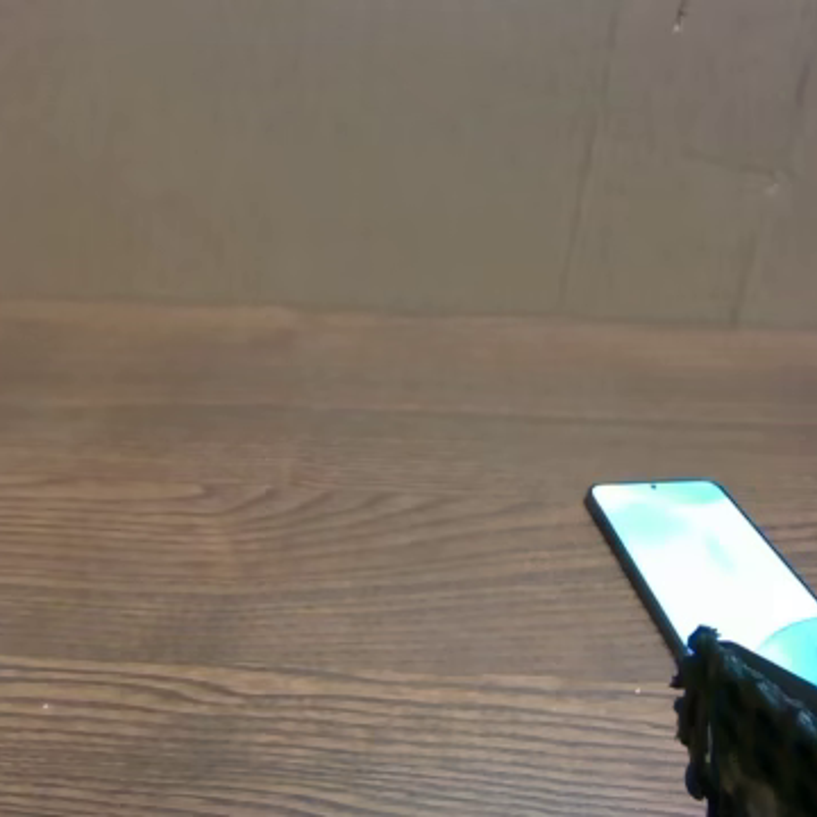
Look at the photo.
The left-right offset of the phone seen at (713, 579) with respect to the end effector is 6.8 inches right.
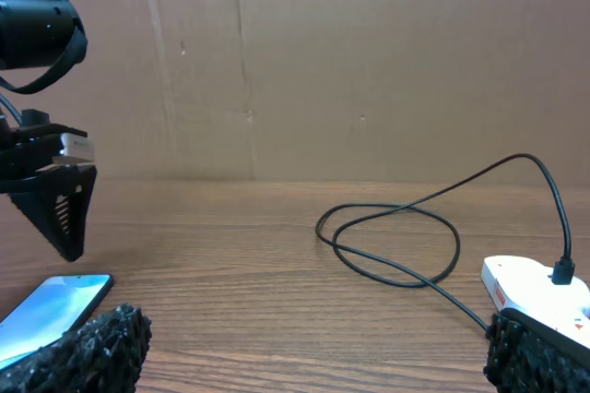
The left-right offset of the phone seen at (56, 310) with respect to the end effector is 10.3 inches left.
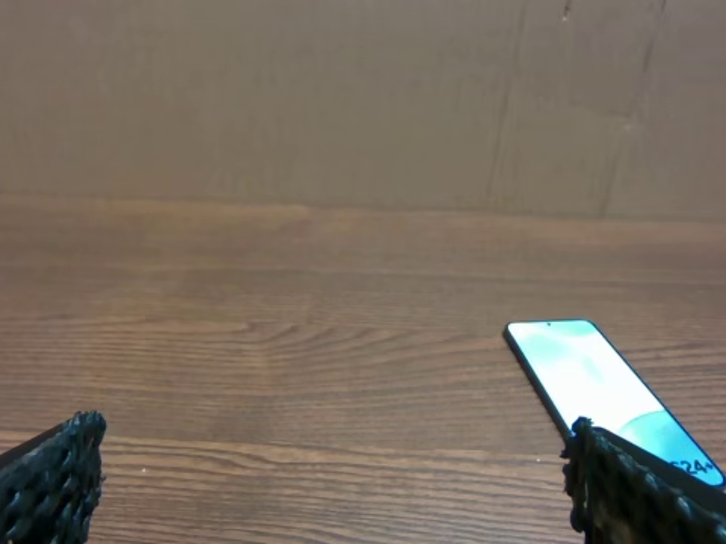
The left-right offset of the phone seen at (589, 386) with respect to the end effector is 6.8 inches right.
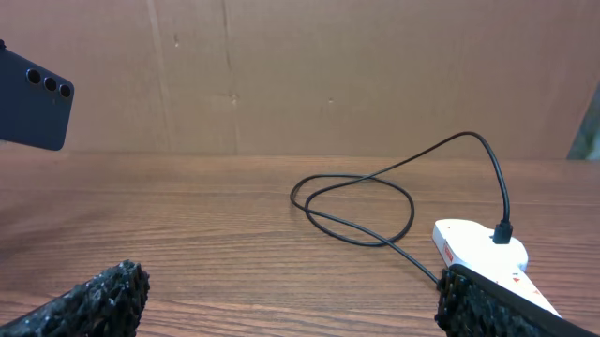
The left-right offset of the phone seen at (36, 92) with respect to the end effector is 9.6 inches left.
